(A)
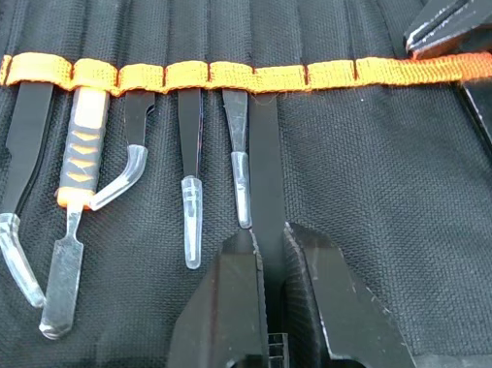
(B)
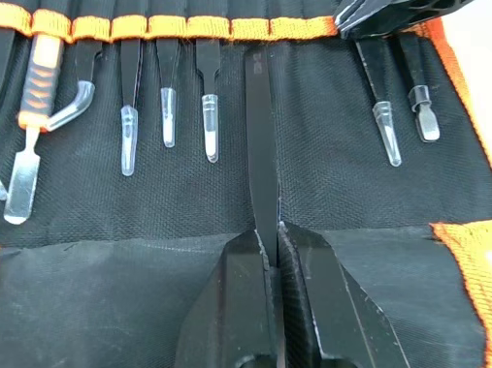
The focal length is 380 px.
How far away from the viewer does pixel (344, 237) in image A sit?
4 in
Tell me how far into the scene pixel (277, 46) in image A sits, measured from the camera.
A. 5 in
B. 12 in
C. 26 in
A
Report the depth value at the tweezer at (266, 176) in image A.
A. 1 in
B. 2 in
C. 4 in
C
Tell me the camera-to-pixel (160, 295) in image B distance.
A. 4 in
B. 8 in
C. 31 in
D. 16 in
A
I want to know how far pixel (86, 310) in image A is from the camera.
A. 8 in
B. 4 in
B
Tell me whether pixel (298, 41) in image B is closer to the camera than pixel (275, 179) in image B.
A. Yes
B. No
B
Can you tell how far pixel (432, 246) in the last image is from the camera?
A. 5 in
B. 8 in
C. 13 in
A
